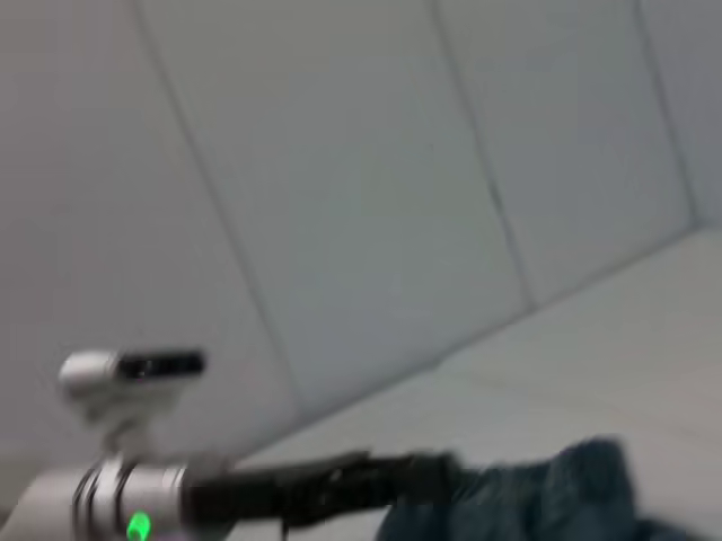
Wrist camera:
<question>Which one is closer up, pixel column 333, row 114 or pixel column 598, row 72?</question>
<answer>Pixel column 333, row 114.</answer>
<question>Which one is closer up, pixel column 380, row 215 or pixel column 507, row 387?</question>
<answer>Pixel column 507, row 387.</answer>
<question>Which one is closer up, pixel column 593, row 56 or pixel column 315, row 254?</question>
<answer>Pixel column 315, row 254.</answer>
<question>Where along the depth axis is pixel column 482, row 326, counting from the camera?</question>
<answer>Approximately 1015 millimeters.</answer>
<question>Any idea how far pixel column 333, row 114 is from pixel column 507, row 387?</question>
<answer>Approximately 415 millimeters.</answer>
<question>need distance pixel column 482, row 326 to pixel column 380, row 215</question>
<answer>Approximately 232 millimeters.</answer>
